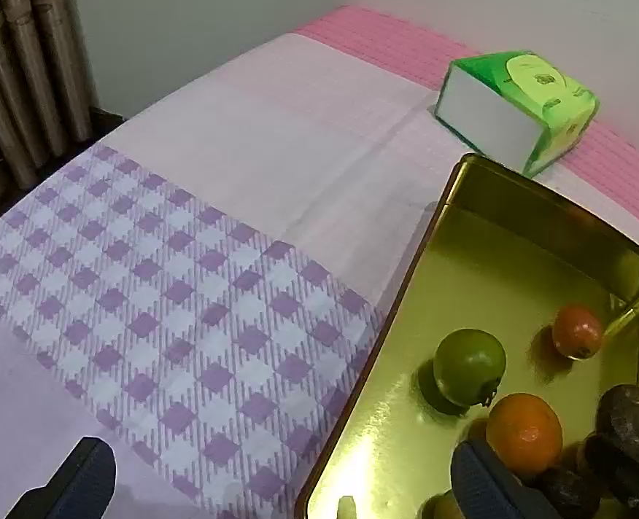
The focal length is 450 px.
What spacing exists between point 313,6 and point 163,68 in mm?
386

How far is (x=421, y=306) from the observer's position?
0.245 meters

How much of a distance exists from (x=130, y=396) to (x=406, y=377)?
0.449ft

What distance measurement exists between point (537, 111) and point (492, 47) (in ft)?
0.766

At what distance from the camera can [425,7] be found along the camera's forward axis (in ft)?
1.584

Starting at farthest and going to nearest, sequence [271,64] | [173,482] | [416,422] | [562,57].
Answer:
[562,57] → [271,64] → [416,422] → [173,482]

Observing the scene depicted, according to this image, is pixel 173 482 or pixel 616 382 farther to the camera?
pixel 616 382

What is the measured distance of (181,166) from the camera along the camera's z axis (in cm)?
29.1

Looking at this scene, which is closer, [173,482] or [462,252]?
[173,482]

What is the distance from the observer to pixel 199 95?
1.142 feet

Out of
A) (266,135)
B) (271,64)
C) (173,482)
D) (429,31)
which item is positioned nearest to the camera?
(173,482)

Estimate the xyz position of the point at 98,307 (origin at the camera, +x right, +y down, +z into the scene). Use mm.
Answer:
(-119, 23, 220)

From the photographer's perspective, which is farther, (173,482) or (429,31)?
(429,31)

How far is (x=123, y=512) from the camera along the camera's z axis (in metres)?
0.160

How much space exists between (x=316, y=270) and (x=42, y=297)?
0.517 feet

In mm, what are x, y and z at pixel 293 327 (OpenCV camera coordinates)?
(-13, 34, 226)

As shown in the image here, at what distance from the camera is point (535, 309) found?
25.7 cm

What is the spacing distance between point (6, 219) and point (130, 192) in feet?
0.297

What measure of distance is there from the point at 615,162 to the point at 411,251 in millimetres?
307

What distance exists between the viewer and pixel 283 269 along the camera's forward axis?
248 mm

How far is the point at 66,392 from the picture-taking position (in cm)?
18.8

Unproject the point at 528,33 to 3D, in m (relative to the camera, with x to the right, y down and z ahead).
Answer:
(0.243, -0.267, 0.433)

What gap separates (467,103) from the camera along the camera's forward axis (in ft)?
1.100
